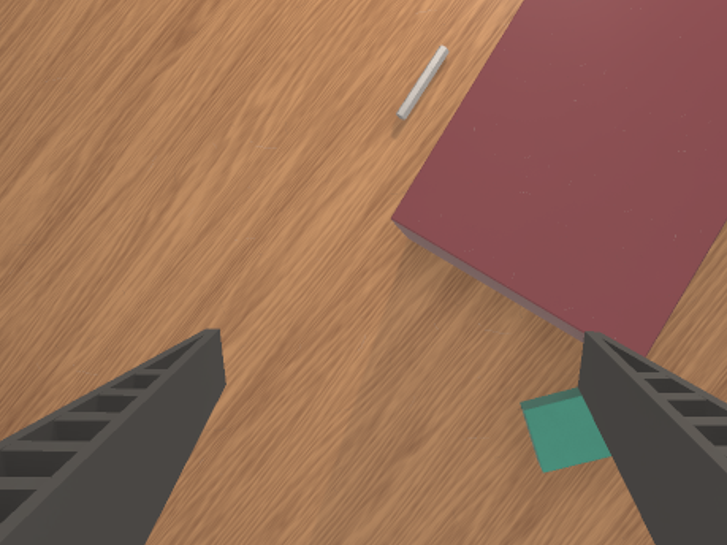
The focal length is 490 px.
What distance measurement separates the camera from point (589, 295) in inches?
9.58

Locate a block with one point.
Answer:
(563, 430)

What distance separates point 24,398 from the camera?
400 mm

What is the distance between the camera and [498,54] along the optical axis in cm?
26.2

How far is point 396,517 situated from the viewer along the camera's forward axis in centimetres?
33.2

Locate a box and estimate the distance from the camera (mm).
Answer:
(616, 127), 246 mm

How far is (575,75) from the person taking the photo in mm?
252

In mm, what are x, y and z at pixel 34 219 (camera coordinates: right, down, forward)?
(-258, -43, 411)

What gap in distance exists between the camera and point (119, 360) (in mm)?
385

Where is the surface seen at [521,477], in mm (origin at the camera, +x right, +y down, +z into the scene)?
(103, 132, 317)

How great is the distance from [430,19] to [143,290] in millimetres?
293

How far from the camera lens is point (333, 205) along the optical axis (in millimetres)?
358

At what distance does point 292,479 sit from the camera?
1.147ft
